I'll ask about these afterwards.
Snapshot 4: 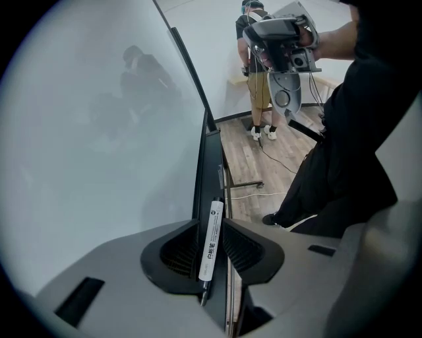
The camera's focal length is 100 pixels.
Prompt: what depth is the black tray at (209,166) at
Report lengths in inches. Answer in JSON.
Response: {"value_in": 7.8}

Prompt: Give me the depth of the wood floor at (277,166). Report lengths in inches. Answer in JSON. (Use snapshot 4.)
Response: {"value_in": 39.0}

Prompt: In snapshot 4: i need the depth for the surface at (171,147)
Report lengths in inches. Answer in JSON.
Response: {"value_in": 5.1}

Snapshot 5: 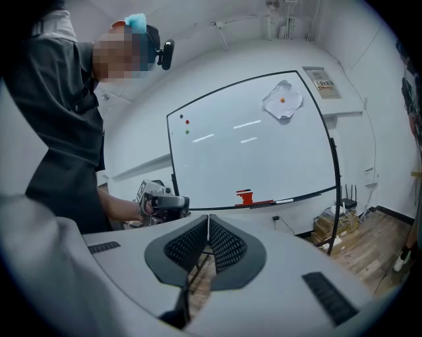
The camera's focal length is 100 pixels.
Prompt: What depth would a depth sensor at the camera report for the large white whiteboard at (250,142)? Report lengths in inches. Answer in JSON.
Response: {"value_in": 24.0}

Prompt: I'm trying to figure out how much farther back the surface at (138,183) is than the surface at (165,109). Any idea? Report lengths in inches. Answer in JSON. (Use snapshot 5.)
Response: {"value_in": 14.9}

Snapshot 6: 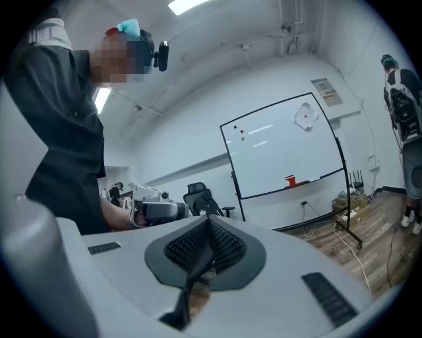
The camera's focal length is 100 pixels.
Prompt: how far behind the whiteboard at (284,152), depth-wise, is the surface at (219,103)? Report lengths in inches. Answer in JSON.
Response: {"value_in": 29.7}

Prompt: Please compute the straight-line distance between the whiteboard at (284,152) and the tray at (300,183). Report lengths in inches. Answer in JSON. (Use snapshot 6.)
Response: {"value_in": 14.0}

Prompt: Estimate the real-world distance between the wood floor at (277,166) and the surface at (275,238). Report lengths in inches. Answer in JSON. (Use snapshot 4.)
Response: {"value_in": 45.9}

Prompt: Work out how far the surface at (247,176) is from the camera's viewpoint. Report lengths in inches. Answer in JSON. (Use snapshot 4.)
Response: {"value_in": 41.5}

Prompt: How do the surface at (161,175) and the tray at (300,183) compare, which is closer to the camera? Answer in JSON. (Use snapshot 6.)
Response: {"value": "tray at (300,183)"}

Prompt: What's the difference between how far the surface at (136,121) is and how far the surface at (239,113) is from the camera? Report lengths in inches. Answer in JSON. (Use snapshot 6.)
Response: {"value_in": 24.5}

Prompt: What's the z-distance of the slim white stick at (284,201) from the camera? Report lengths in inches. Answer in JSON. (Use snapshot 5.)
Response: {"value_in": 20.2}

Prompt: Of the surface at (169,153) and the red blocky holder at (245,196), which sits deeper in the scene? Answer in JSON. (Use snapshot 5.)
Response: {"value": "surface at (169,153)"}

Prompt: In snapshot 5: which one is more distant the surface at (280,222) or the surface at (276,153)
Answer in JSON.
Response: {"value": "surface at (280,222)"}

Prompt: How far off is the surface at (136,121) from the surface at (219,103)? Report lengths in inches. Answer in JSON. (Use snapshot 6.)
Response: {"value_in": 83.9}

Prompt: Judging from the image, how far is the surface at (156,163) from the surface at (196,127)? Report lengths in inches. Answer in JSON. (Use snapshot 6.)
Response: {"value_in": 52.8}

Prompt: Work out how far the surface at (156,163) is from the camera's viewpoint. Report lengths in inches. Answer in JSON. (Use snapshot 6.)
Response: {"value_in": 90.0}

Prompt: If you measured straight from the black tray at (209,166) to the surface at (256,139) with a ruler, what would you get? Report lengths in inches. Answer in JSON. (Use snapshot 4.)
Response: {"value_in": 52.0}

